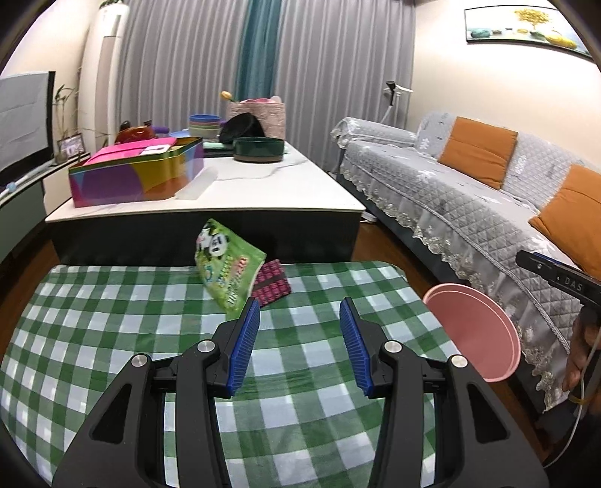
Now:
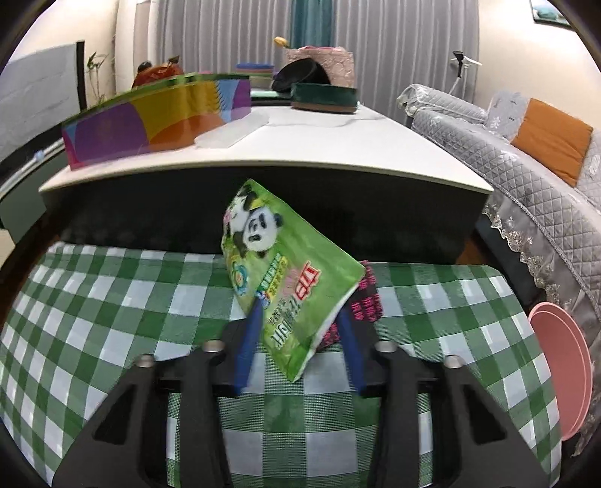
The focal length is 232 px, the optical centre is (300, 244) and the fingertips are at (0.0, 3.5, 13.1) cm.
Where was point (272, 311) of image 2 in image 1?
[227, 287]
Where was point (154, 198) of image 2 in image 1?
[151, 230]
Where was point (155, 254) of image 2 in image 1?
[148, 268]
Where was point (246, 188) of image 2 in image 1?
[209, 223]
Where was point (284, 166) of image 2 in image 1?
[230, 211]
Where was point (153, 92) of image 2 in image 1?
[147, 161]
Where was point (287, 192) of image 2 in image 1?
[234, 224]
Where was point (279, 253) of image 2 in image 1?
[228, 255]
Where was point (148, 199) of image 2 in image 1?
[146, 231]
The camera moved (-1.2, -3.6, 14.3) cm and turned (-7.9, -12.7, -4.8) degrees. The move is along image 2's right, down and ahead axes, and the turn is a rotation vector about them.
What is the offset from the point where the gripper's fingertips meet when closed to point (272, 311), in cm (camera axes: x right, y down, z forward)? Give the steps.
In image 1: (227, 287)
Lens distortion: small
With the camera's turn undone = (227, 287) rotated by (7.9, 12.7, 4.8) degrees = (279, 250)
Disparity in y = 250 − 311 = -61 px
Pixels from centre = 250 − 244 = 6 px
Depth = (focal length × move down − pixels from centre × move ahead) / disparity = (232 × (-3.6) − 6 × 14.3) / (-61) = (-835.2 − 85.8) / (-61) = -921 / (-61) = 15.1 cm
Right of the camera ≈ -1.9 cm
Down from the camera ≈ 4.5 cm
From the fingertips = (right, down, depth) − fingertips = (-1.9, 4.5, 15.1) − (0.0, 3.5, 13.1) = (-1.9, 1.0, 2.0) cm
Would closing now pinch that exact spot? no
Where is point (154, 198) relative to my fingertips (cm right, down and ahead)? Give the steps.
In image 1: (151, 230)
Lens distortion: too large to triangulate
Depth by eye ≈ 18.1 cm
Right of the camera ≈ -13.5 cm
Down from the camera ≈ -4.3 cm
From the fingertips = (right, down, depth) − fingertips = (-13.5, -4.3, 18.1) − (0.0, 3.5, 13.1) = (-13.5, -7.8, 5.0) cm
Would closing now pinch that exact spot? no
